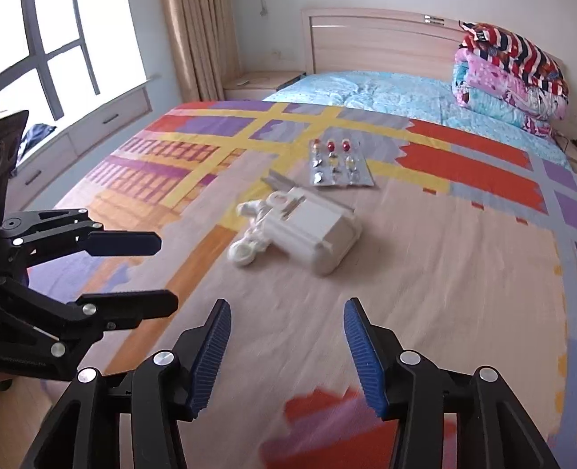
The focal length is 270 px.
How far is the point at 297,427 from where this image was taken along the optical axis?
119mm

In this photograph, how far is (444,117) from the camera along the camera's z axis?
96.6 centimetres

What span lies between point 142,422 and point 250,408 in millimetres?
98

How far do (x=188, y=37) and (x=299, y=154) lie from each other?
1643 mm

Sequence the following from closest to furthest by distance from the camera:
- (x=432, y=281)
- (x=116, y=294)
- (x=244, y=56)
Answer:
(x=116, y=294)
(x=432, y=281)
(x=244, y=56)

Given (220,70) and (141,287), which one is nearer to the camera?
(141,287)

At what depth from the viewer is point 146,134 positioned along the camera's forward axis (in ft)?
1.376

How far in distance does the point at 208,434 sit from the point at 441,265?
7.46 inches

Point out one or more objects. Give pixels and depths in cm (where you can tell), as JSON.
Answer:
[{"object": "window", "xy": [4, 49]}, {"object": "low drawer bench", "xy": [84, 138], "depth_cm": 109.0}, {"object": "silver pill blister sheet", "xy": [337, 164], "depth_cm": 27.0}, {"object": "round cap", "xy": [248, 244], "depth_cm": 20.0}]

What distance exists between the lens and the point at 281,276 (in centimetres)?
18.9

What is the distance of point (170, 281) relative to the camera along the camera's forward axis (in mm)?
198

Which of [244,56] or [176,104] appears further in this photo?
[244,56]

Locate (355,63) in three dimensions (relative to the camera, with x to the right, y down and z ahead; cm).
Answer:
(45.3, -117.4, 156.4)

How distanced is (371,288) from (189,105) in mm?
505

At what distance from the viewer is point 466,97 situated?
41.02 inches

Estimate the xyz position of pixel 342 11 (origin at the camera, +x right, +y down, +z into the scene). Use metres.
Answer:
(0.346, -1.464, 1.321)

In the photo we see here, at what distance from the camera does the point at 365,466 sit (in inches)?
3.87

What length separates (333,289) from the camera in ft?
0.580
